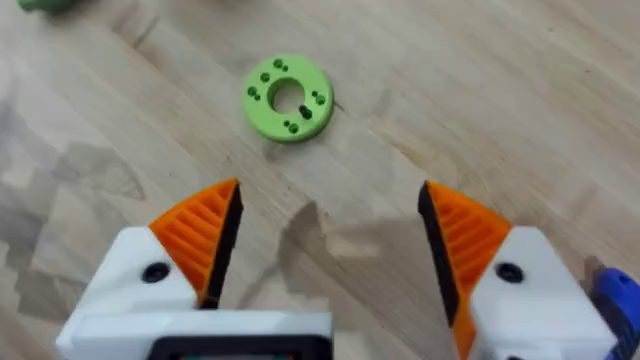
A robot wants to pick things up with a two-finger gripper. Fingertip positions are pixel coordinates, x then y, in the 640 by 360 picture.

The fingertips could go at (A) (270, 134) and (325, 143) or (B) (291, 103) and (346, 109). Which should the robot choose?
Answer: B

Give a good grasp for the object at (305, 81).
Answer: [[233, 132], [296, 96]]

